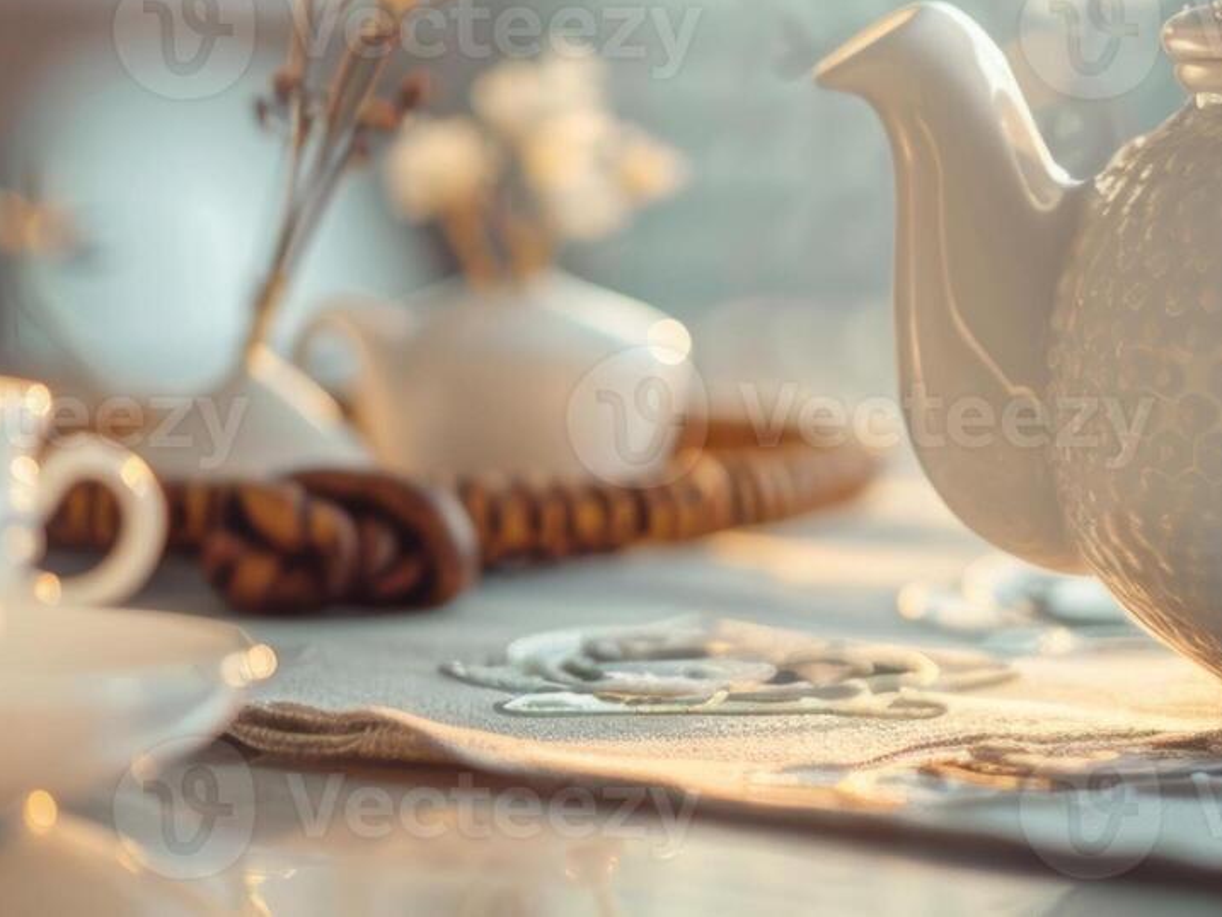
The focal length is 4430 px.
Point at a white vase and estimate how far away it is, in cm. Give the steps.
Location: (513, 380)
Edge pixels: (290, 351), (699, 396)
Span in the image = sqrt((699 - 290)^2 + (396 - 351)^2) = 411 px
True span ≈ 9.2 cm
Depth = focal length * true span / span in the image = 4430 * 9.2 / 411 = 99.2 cm
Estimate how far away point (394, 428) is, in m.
0.997
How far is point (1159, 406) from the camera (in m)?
0.743
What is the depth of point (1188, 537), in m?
0.742
